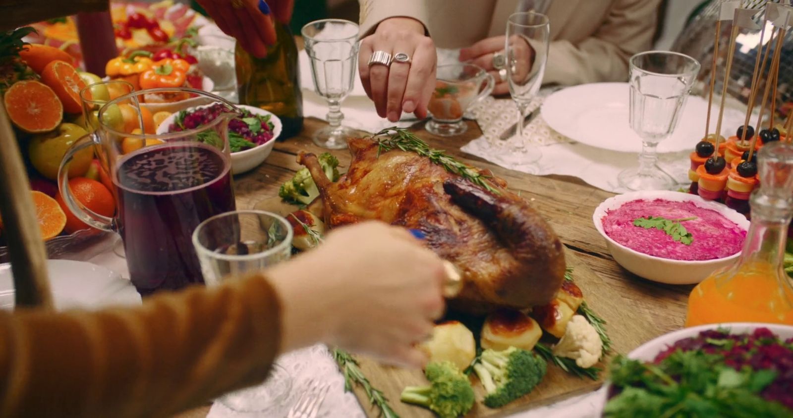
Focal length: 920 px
- width across the glass pitcher: 6.8 inches.
- the white ceramic bowl at pixel (x=659, y=263) vs the roasted turkey bigger: The roasted turkey.
- estimated width of the empty wine glass at pixel (x=527, y=69): 2.0 inches.
- the white plate at pixel (x=611, y=118)-the dark red drink closer to camera: The dark red drink.
- width (the dark red drink): 4.6 inches.
